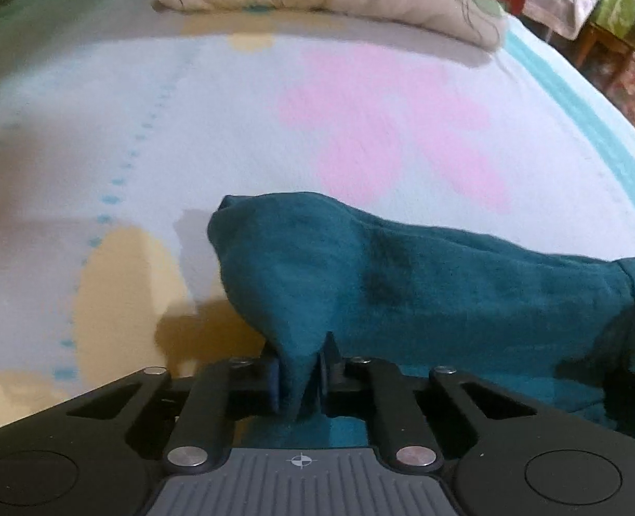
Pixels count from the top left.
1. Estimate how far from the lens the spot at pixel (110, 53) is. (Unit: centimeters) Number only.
36.6
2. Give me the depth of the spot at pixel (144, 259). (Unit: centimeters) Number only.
20.5
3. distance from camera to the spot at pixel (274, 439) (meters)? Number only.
0.123
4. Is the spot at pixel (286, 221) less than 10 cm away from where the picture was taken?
no
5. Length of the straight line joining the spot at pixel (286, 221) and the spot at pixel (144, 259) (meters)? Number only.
0.103
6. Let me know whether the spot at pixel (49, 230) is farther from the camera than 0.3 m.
no
